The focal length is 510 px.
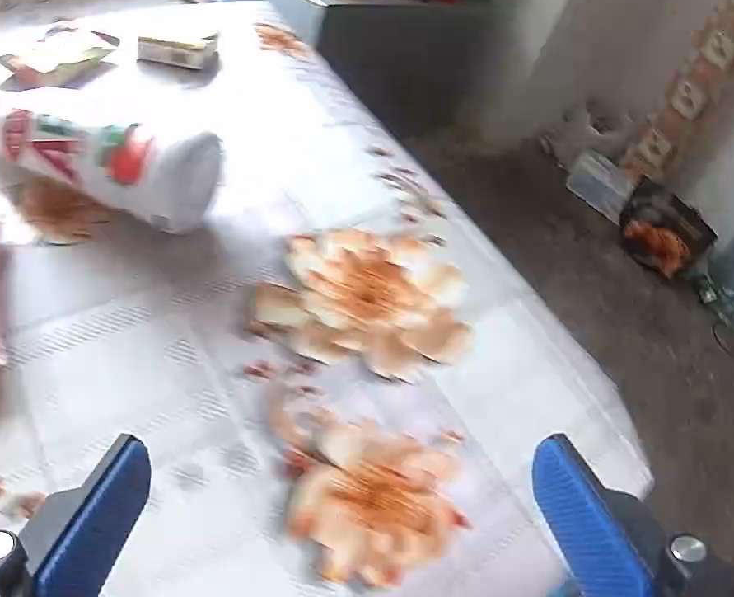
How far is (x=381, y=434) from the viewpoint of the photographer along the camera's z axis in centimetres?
24.4

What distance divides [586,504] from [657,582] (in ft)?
0.075

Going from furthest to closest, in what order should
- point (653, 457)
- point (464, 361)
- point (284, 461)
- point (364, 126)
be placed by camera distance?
point (653, 457) > point (364, 126) > point (464, 361) > point (284, 461)

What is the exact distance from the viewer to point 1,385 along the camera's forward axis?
0.190 meters

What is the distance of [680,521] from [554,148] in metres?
1.167

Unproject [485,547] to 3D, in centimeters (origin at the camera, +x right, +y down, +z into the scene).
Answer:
(5.9, 12.1, 22.0)

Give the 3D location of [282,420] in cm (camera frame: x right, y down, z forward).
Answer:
(-4.0, 5.8, 23.3)

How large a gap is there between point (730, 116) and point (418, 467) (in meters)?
1.673

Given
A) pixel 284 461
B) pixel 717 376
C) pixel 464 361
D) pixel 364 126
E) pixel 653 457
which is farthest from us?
pixel 717 376

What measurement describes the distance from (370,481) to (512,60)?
1313 millimetres

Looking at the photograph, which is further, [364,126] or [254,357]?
[364,126]

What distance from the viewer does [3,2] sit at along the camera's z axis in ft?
4.206

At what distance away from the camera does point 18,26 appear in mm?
1219

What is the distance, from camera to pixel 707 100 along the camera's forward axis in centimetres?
116.2

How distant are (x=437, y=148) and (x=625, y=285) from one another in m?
0.623

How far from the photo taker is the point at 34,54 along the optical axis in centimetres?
33.3

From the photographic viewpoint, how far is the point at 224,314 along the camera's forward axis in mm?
258

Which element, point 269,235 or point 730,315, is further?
point 730,315

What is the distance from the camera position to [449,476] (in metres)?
0.239

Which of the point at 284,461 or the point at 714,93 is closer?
the point at 284,461

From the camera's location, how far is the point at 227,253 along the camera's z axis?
0.927 ft

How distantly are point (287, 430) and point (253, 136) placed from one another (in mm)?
226

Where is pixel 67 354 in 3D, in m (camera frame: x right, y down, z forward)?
(-0.145, 0.027, 0.214)
